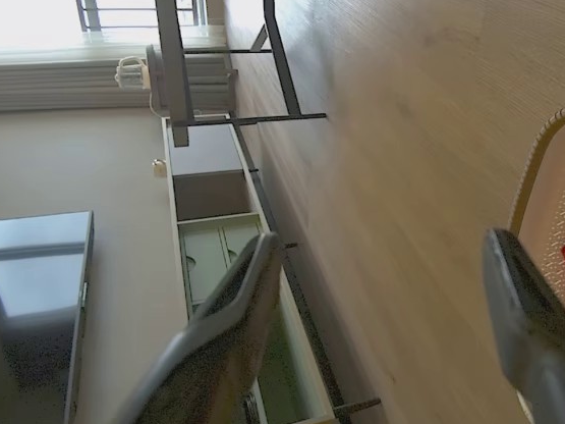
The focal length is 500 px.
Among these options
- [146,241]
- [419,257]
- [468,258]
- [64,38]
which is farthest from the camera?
[64,38]

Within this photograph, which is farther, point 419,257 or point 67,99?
point 67,99

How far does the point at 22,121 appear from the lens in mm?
3625

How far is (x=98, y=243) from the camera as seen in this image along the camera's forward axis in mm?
2589

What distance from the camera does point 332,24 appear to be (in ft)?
4.439

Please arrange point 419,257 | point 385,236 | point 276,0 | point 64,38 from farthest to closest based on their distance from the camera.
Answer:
point 64,38
point 276,0
point 385,236
point 419,257

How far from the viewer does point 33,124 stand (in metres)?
3.572

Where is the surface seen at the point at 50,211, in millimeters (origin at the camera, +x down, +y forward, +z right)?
(-13, 2818, -1163)

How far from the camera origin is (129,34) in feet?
12.037

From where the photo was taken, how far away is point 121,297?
90.64 inches

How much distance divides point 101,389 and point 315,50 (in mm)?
1391

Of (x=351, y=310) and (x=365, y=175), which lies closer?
(x=365, y=175)

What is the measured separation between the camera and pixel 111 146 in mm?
3315

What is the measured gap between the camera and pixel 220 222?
81.72 inches

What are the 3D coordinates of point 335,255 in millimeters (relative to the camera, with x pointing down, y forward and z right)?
(143, 1687, 177)

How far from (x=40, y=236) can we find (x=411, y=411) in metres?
1.976

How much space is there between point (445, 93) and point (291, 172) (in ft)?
4.355

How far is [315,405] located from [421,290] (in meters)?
0.578

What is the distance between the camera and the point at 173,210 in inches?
94.18

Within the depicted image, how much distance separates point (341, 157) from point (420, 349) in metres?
0.592

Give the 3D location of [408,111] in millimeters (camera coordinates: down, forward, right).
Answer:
(-202, 984, 253)

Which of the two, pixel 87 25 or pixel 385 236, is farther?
pixel 87 25

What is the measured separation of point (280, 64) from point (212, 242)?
75.8cm
